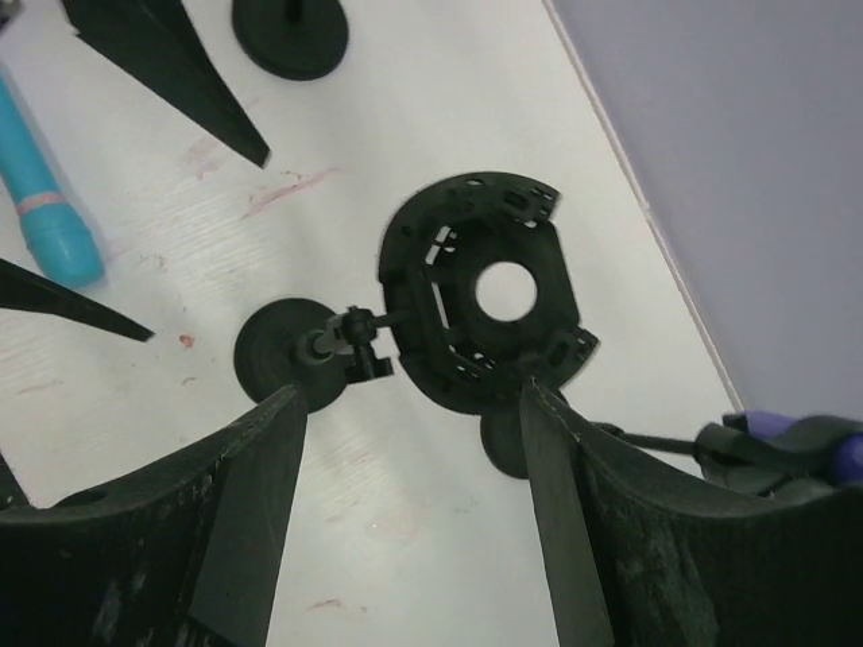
1. Measure the gap from the fingertips to the shock-mount stand at (478, 221). Report lengths in cm.
12.8
